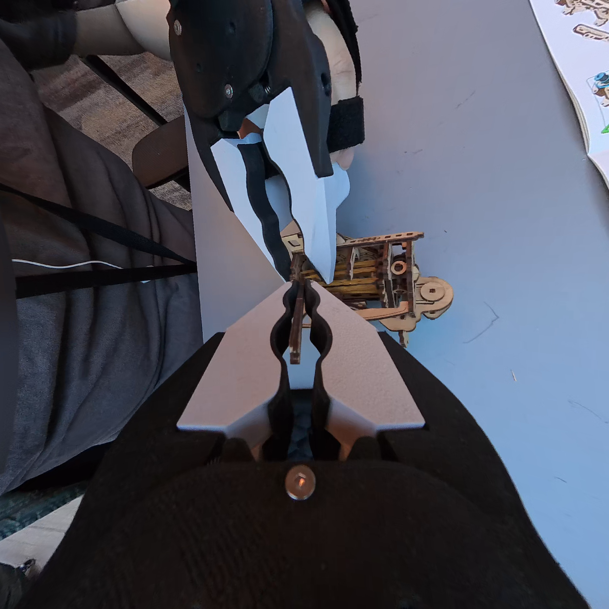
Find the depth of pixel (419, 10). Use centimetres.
22.6 cm or so.

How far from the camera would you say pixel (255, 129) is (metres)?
Approximately 0.168 m.

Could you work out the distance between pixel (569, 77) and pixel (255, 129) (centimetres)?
Roughly 23.0 cm in a straight line.

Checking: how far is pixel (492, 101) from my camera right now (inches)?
Looks like 8.0 in.

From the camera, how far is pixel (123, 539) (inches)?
It's roughly 1.7 in from the lens.

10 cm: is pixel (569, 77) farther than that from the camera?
Yes

